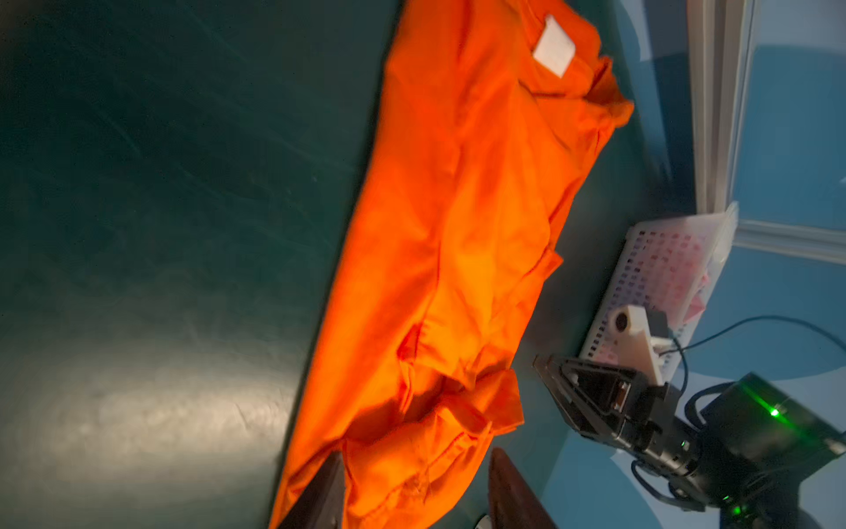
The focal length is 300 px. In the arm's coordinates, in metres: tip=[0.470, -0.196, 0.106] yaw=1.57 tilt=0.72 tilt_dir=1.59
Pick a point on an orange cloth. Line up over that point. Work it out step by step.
Orange cloth: pixel (491, 135)
Spot straight below the gripper: (297, 317)
Error right in the image ≈ 0.124 m
Error up in the image ≈ 0.081 m
Image right, in the arm's axes = (cos(yaw), sin(yaw)) = (cos(1.57), sin(1.57)) = (0.001, 1.000)
Image up, in the arm's axes = (-sin(yaw), cos(yaw)) = (-1.000, 0.001)
Move = error right × image right + error up × image up = 0.124 × (0.001, 1.000) + 0.081 × (-1.000, 0.001) = (-0.081, 0.124) m
New position = tip + move = (0.470, -0.196) + (-0.081, 0.124) = (0.389, -0.072) m
Length of the move = √((-0.081)² + 0.124²) = 0.148 m
Lined up already (within 0.02 m)? 0.148 ≥ 0.02, so no
